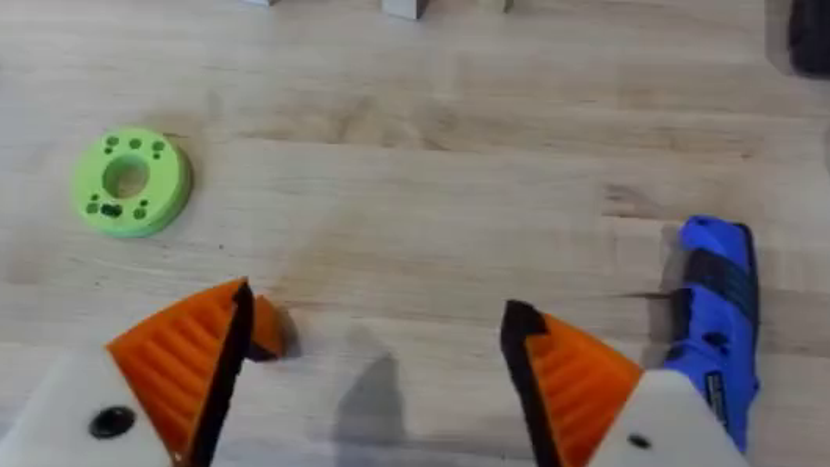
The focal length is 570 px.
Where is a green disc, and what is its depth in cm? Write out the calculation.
Location: (132, 173)
Opposite edges: (74, 182), (188, 182)
Size in the image = 188 − 74 = 114 px
Physical size ≈ 9.0 cm
Distance from the camera = focal length × physical size / size in the image = 570 × 9.0 / 114 = 45.0 cm
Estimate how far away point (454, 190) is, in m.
0.440
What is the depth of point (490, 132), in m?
0.451
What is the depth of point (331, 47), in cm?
48.3
